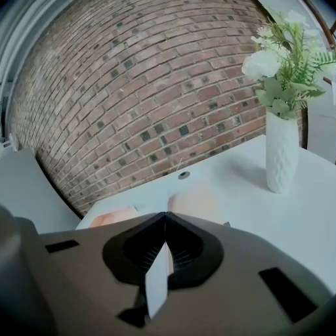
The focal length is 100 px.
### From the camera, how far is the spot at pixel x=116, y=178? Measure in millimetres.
577 mm

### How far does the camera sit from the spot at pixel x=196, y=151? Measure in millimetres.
492 mm

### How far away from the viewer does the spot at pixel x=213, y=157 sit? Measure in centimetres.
47 cm

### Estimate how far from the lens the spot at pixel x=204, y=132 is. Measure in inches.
18 in

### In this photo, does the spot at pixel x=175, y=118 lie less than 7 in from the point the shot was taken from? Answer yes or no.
No

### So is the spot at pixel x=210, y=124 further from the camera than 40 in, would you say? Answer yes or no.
No

